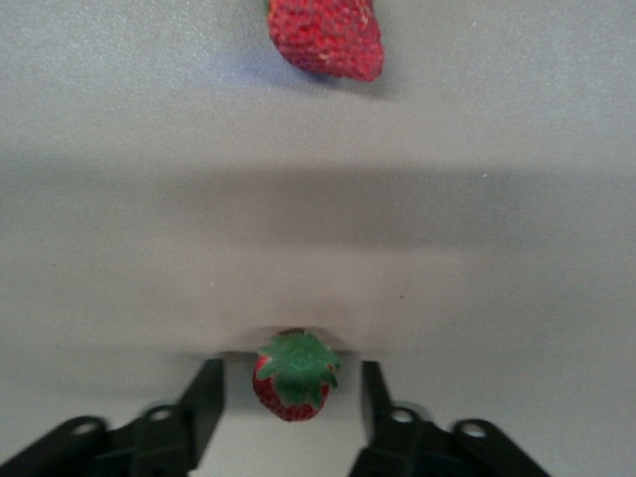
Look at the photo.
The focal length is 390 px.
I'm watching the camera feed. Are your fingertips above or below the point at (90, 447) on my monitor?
Above
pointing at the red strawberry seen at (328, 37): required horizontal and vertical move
Right: 1.2 cm; up: 12.1 cm
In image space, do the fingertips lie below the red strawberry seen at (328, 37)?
Yes
